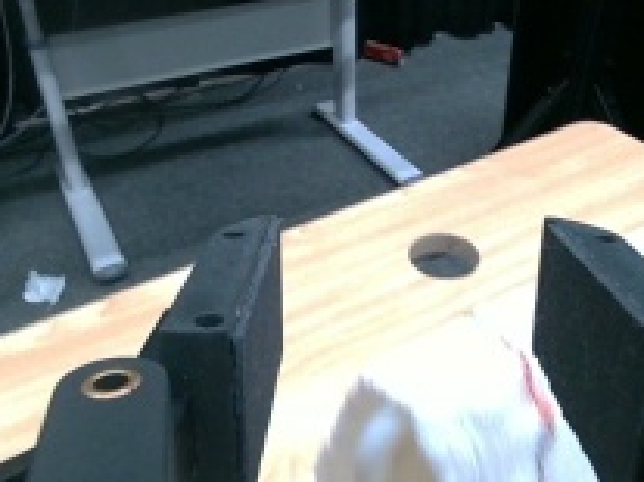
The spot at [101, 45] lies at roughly 1.54 m from the camera.
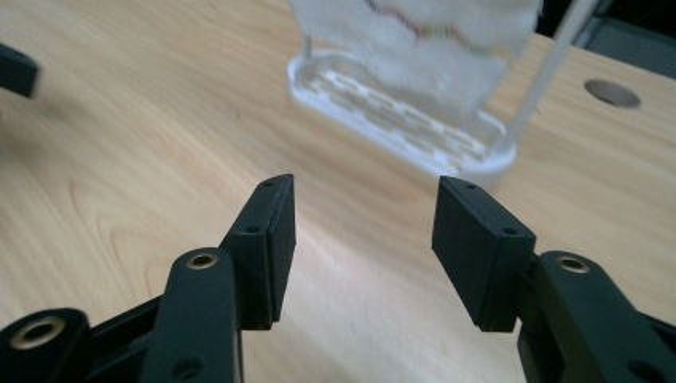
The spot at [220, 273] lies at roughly 0.07 m from the camera.
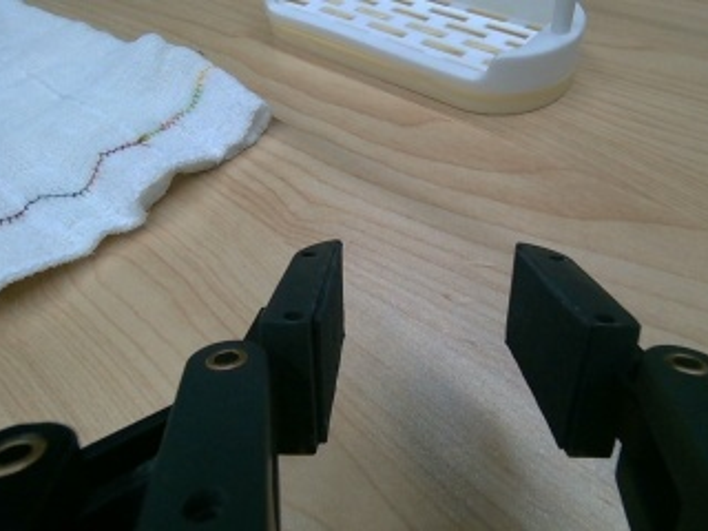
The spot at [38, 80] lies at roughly 0.24 m from the camera.
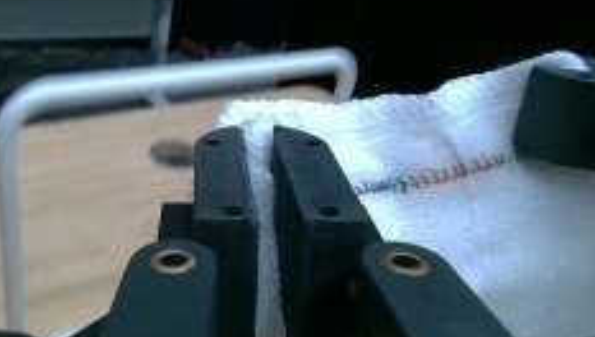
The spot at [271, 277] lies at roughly 0.10 m from the camera.
